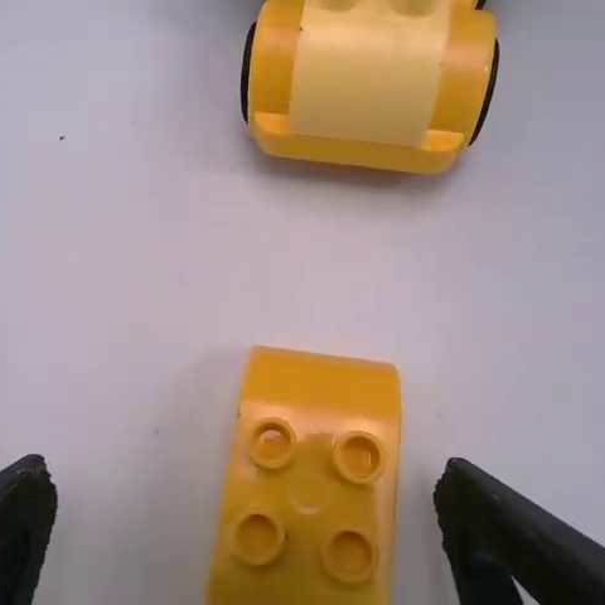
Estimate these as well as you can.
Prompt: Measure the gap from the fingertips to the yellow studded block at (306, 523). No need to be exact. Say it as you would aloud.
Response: fourteen millimetres

